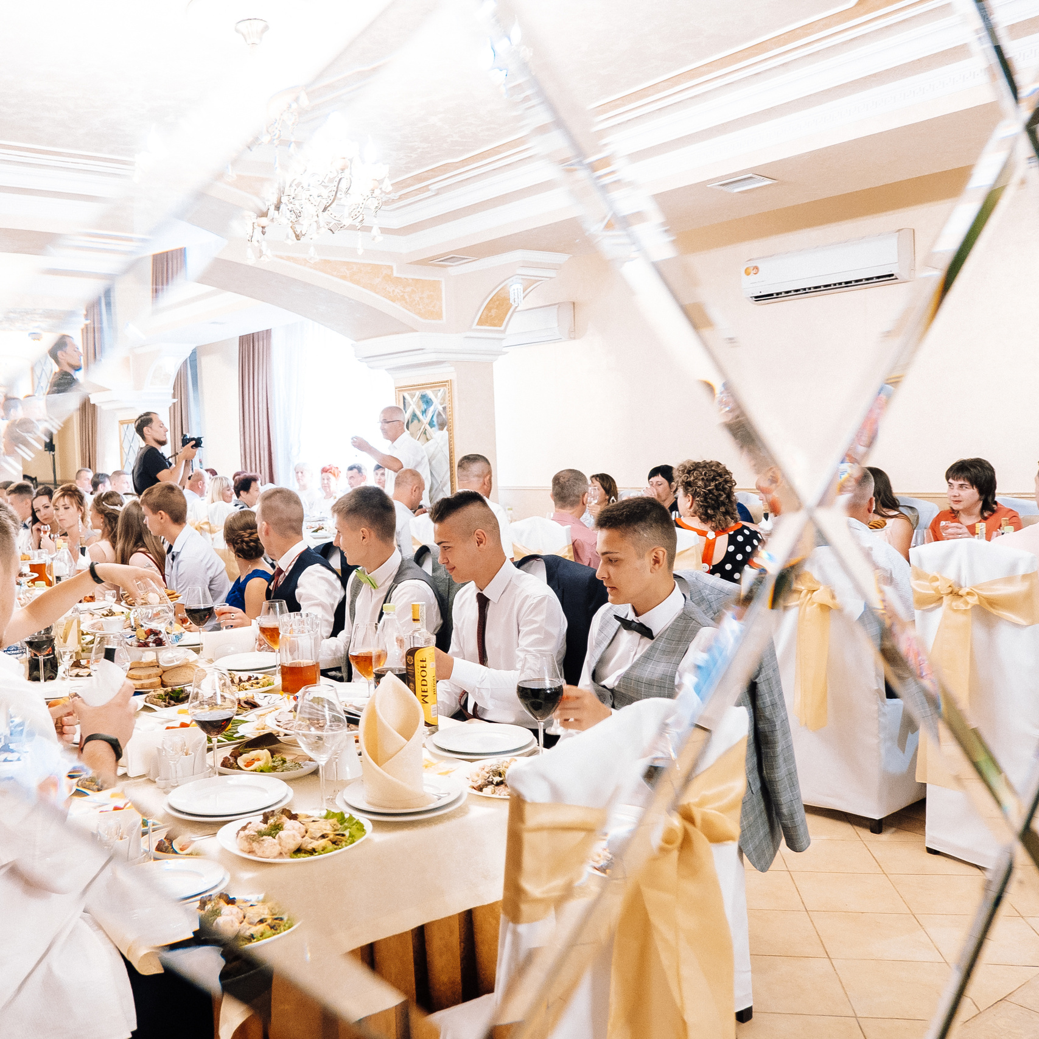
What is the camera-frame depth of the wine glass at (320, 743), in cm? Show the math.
Edge pixels: (299, 691), (333, 799)
Physical span parallel to the image plane ≈ 20.4 cm
Span in pixels = √((333 − 299)² + (799 − 691)²) = 113 px
Focal length ≈ 1040 px
Depth = focal length × physical span / span in pixels = 1040 × 20.4 / 113 = 187.8 cm
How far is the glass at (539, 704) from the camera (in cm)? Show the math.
Edge pixels: (545, 651), (538, 748)
Physical span parallel to the image plane ≈ 19.8 cm
Span in pixels = √((545 − 538)² + (748 − 651)²) = 97 px
Depth = focal length × physical span / span in pixels = 1040 × 19.8 / 97 = 212.3 cm
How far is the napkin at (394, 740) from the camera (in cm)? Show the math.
Edge pixels: (387, 675), (396, 808)
Physical span parallel to the image plane ≈ 23.8 cm
Span in pixels = √((396 − 387)² + (808 − 675)²) = 133 px
Depth = focal length × physical span / span in pixels = 1040 × 23.8 / 133 = 186.1 cm
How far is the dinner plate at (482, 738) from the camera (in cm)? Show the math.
Edge pixels: (428, 739), (535, 738)
Physical span parallel to the image plane ≈ 22.5 cm
Span in pixels = √((535 − 428)² + (739 − 738)²) = 107 px
Depth = focal length × physical span / span in pixels = 1040 × 22.5 / 107 = 218.7 cm
